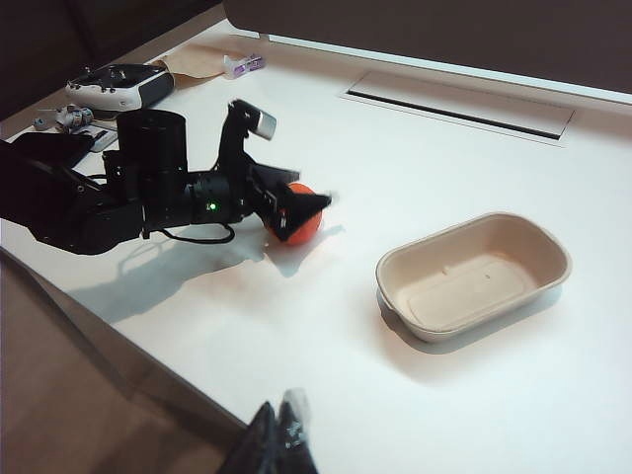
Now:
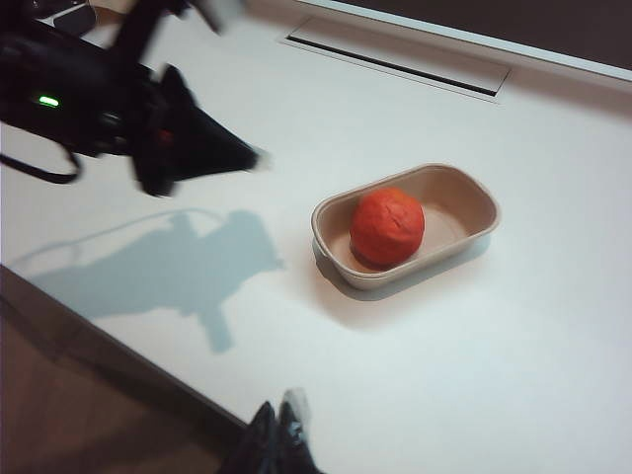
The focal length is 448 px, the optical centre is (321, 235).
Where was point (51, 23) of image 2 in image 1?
[137, 91]
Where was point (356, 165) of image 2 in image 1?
[418, 214]
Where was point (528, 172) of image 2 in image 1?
[599, 217]
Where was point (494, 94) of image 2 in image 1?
[558, 137]
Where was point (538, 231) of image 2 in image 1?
[614, 280]
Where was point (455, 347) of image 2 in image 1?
[529, 404]
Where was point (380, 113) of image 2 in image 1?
[440, 161]
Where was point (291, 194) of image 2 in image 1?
[355, 243]
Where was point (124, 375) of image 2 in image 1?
[193, 414]
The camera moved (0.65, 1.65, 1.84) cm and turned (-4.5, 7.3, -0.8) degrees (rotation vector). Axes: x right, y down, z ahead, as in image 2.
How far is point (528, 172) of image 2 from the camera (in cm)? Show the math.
Match in image 1: (599, 217)
Lens distortion: small
Without the rotation = (599, 217) rotated by (4.5, -7.3, 0.8) degrees = (527, 187)
Disparity in y = 187 - 172 = 15 px
Pixels from centre = 187 - 235 = -48 px
Depth = (focal length · move down - pixels from centre · move ahead) / disparity = (448 · 1.65 - (-48) · 1.84) / 15 = (739.2 - (-88.32)) / 15 = 827.52 / 15 = 55.2 cm
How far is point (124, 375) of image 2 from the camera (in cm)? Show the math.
Match in image 1: (193, 414)
Lens distortion: small
Without the rotation = (193, 414) rotated by (4.5, -7.3, 0.8) degrees = (131, 379)
Disparity in x = 131 - 124 = 7 px, too small to triangulate
Depth ≈ 121.5 cm
